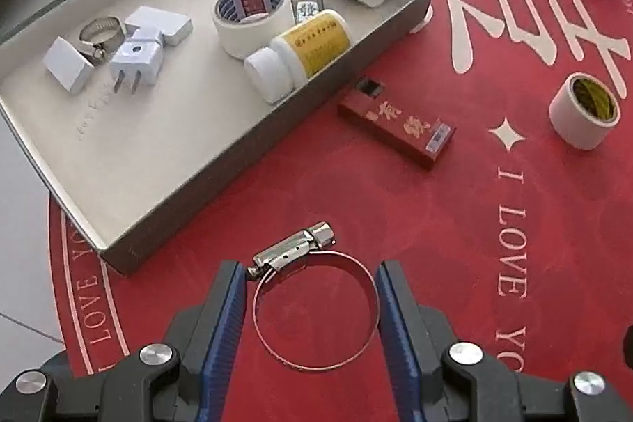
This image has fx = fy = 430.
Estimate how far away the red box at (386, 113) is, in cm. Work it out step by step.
Physical span ≈ 6.7 cm
Edges: (349, 90), (442, 150)
Span in pixels = sqrt((442 - 349)^2 + (150 - 90)^2) = 111 px
Distance = focal length * physical span / span in pixels = 430 * 6.7 / 111 = 26.0 cm
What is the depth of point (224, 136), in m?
0.245
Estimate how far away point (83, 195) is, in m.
0.222
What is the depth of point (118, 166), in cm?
23.2
